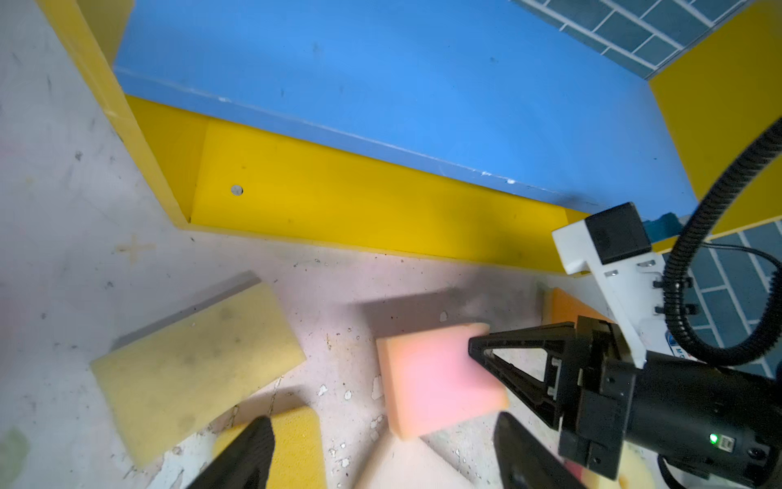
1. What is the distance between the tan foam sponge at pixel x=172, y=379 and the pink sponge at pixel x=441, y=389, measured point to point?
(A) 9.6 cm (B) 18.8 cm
(B) 18.8 cm
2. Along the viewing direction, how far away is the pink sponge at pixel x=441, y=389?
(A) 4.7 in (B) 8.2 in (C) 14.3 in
(B) 8.2 in
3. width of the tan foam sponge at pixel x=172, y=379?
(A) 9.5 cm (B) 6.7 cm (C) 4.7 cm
(B) 6.7 cm
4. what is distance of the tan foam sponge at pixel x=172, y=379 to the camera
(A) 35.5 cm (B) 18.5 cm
(B) 18.5 cm
